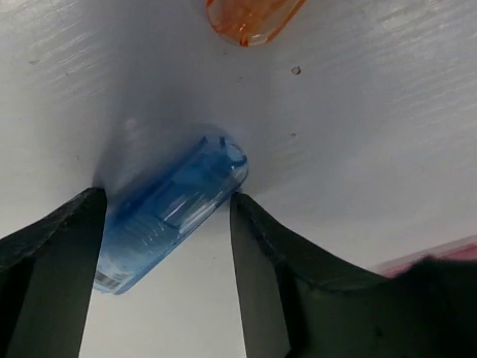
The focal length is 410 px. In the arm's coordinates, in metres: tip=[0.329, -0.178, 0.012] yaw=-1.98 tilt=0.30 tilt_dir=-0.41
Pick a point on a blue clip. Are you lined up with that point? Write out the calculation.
Blue clip: pixel (186, 197)
Going straight down, the gripper lands at: (164, 199)
Error right in the image: about 0.008 m
Error up in the image: about 0.011 m
Image right, in the arm's axes = (cos(yaw), sin(yaw)) = (cos(-1.98), sin(-1.98)) = (-0.398, -0.917)
Image up, in the arm's axes = (-sin(yaw), cos(yaw)) = (0.917, -0.398)
Move = error right * image right + error up * image up = 0.008 * (-0.398, -0.917) + 0.011 * (0.917, -0.398) = (0.007, -0.012) m
Goal = tip + move = (0.329, -0.178) + (0.007, -0.012) = (0.336, -0.190) m
Distance to move = sqrt(0.007^2 + (-0.012)^2) = 0.014 m
Lined up (within 0.02 m)? 0.014 < 0.02, so yes
